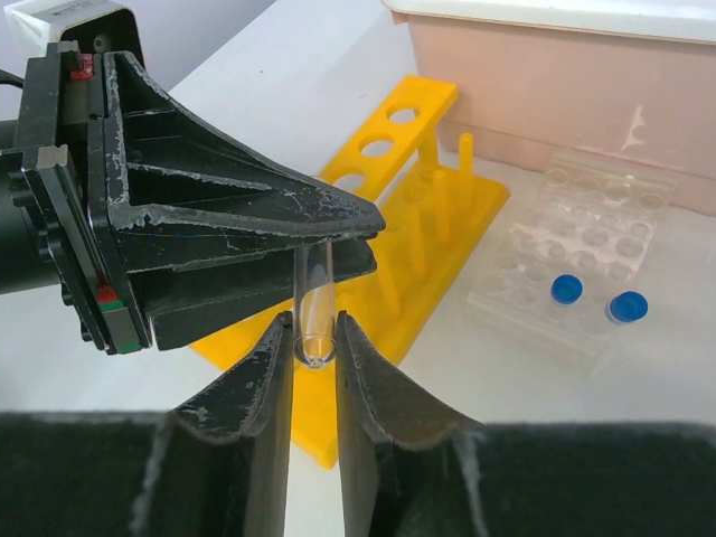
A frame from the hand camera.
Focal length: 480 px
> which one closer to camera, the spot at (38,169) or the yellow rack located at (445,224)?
the spot at (38,169)
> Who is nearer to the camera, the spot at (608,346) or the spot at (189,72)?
the spot at (608,346)
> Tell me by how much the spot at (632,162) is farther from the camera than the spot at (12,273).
17 cm
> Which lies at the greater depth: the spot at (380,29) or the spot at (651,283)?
the spot at (380,29)
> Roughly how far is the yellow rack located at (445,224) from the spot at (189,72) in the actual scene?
47 cm
